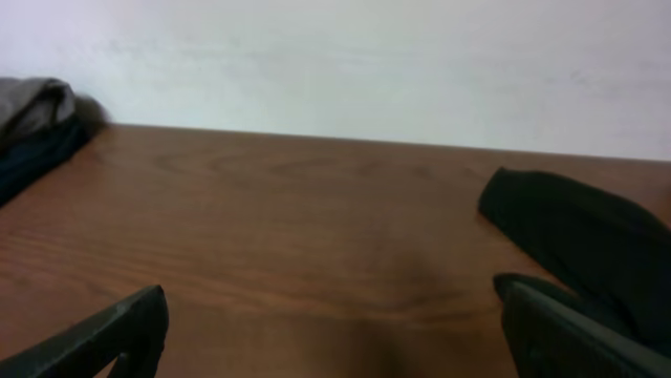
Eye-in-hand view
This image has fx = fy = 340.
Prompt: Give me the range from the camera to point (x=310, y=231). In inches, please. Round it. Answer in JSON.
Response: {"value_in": 17}

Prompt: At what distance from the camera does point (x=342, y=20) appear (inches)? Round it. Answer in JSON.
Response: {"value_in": 19}

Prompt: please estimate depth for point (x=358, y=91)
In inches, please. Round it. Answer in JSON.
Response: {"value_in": 22}

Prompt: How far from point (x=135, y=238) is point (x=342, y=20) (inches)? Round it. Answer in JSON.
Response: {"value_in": 16}

